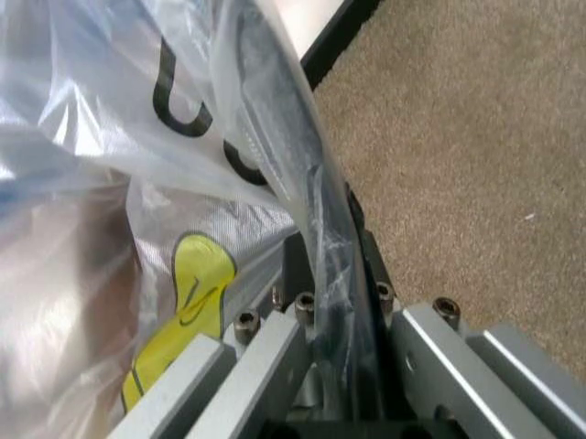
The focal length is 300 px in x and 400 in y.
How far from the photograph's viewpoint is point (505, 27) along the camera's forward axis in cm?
34.3

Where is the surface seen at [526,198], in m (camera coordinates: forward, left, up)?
(0.309, -0.248, 0.018)

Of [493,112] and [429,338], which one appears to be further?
[493,112]

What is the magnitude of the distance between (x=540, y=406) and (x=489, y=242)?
30.8 cm

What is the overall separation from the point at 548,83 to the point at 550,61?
0.73 inches

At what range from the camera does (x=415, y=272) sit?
1.165ft

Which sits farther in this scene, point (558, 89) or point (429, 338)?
point (558, 89)

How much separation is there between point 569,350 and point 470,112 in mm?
209

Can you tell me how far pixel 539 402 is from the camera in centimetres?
6.1

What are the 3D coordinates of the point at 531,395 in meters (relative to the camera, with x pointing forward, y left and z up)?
(0.062, -0.051, -0.028)

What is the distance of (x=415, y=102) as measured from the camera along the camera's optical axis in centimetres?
38.8

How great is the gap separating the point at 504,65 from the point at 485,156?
0.275ft

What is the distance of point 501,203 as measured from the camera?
1.051 ft

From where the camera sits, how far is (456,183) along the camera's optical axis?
34.7 cm

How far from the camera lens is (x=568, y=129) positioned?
29.9 centimetres

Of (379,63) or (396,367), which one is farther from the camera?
(379,63)

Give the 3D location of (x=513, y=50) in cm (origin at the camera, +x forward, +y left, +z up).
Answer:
(33.6, -25.5, 14.7)

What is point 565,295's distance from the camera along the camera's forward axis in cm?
28.0

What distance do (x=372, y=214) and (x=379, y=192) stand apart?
0.078ft

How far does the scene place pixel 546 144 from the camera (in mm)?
307

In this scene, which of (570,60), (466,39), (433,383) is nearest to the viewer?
(433,383)

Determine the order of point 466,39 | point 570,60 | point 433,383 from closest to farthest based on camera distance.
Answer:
point 433,383 → point 570,60 → point 466,39

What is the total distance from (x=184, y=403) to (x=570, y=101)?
1.340 feet
